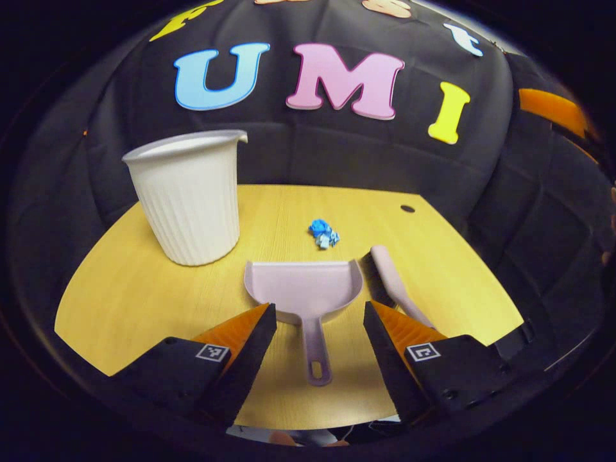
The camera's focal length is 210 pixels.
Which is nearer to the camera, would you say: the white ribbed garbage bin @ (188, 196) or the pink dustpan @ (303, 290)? The white ribbed garbage bin
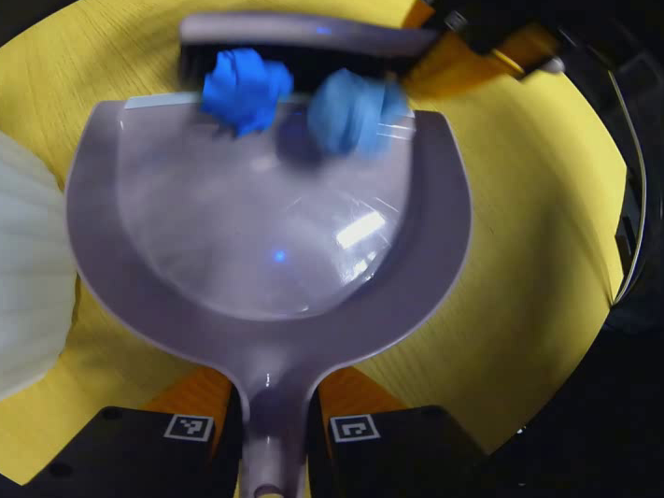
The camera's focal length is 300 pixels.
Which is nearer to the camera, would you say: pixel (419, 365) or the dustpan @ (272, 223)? The dustpan @ (272, 223)
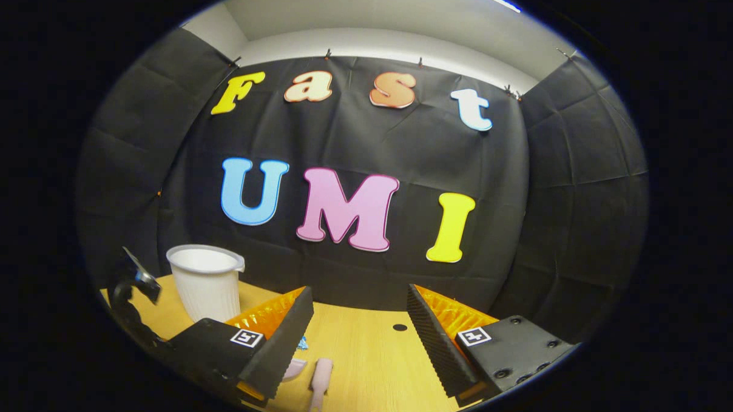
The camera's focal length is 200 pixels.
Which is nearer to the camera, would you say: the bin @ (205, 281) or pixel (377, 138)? The bin @ (205, 281)
